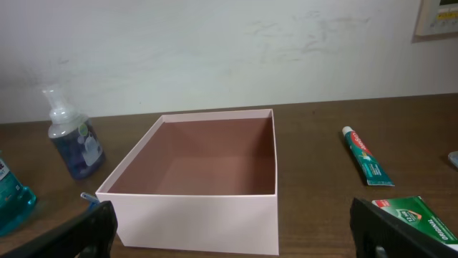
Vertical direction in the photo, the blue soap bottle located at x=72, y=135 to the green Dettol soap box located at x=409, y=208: down.
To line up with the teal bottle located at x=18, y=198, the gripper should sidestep left.
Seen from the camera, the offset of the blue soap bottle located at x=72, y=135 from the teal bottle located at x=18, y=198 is 48 millimeters right, 95 millimeters up and 52 millimeters forward.
